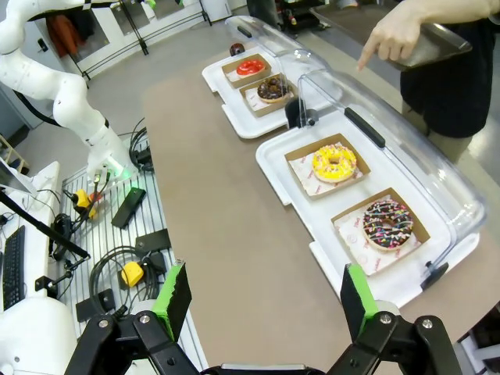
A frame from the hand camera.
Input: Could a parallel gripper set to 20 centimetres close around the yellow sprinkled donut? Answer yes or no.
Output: yes
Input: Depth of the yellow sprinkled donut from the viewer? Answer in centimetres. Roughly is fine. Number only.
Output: 60
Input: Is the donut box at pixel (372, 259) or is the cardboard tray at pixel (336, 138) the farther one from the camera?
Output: cardboard tray
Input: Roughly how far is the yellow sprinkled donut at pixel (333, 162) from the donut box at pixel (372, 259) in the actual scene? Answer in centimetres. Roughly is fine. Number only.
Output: 23
